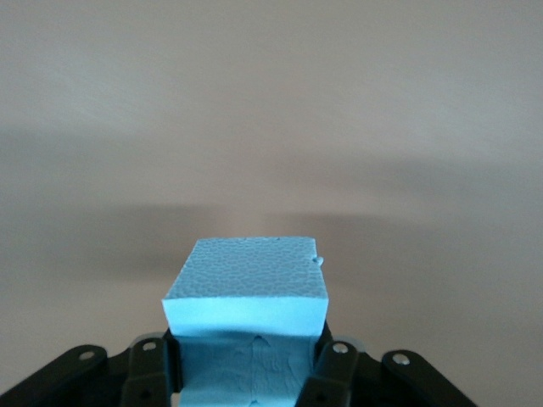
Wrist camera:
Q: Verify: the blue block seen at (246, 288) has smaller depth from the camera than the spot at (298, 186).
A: Yes.
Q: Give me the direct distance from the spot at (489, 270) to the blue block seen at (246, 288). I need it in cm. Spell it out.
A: Twenty-nine centimetres.
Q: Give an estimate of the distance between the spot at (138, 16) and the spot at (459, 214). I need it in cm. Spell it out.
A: Thirty-two centimetres.
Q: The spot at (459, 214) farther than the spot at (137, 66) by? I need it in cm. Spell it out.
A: Four centimetres.
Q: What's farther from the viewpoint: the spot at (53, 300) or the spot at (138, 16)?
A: The spot at (53, 300).
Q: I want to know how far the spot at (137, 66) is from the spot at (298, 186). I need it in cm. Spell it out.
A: Sixteen centimetres.
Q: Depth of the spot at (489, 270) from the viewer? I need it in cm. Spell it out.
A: Thirty-one centimetres.
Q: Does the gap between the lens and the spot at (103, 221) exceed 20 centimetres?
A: Yes.
